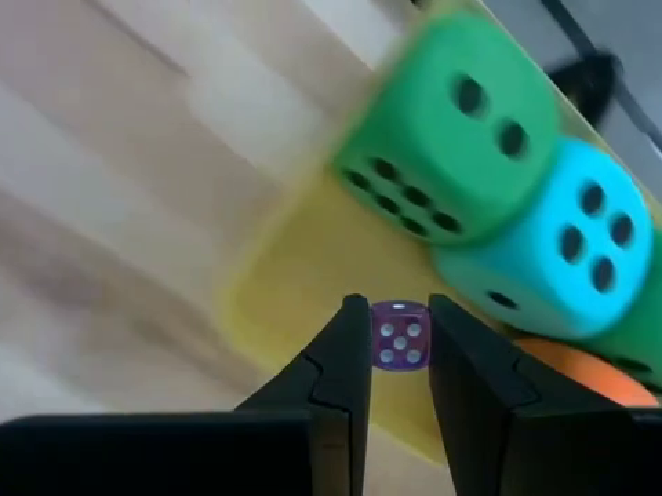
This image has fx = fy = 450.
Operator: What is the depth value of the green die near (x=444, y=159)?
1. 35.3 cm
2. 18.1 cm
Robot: 2
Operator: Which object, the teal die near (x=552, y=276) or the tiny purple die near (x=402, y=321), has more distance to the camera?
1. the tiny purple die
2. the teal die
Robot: 2
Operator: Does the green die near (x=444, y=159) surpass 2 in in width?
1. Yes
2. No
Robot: 1
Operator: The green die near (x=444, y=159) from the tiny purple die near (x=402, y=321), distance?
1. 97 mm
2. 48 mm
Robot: 1
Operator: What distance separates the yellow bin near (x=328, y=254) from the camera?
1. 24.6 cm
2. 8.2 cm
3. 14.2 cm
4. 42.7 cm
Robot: 1
